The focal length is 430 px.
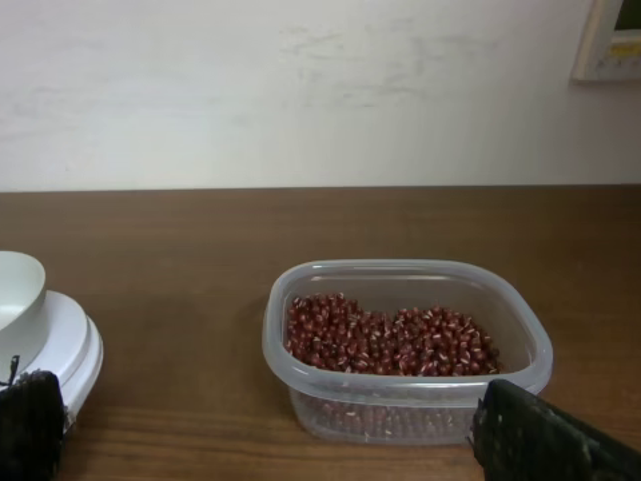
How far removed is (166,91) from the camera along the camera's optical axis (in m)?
0.551

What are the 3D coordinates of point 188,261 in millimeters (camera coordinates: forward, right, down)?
(453, -142, 22)

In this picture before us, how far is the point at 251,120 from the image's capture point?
0.576m

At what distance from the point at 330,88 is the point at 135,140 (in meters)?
0.277

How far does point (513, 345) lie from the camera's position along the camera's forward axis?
27.7cm

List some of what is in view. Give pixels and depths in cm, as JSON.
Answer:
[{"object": "tub", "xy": [393, 354], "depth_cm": 26.7}]

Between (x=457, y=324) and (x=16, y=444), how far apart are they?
282 mm

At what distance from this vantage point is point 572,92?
0.581 m

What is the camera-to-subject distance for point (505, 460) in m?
0.089

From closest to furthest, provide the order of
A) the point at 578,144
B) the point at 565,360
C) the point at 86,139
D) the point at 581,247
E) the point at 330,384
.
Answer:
1. the point at 330,384
2. the point at 565,360
3. the point at 581,247
4. the point at 86,139
5. the point at 578,144

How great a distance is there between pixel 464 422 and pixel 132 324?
0.269 metres

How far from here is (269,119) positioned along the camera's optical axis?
0.577 m

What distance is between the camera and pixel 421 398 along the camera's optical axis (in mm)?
223

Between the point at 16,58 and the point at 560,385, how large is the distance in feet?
2.242

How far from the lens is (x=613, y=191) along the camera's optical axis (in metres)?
0.628

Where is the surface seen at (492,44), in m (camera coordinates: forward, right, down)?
(0.546, 0.206, -0.237)

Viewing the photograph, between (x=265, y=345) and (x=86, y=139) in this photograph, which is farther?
(x=86, y=139)

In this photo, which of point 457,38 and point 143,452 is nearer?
point 143,452
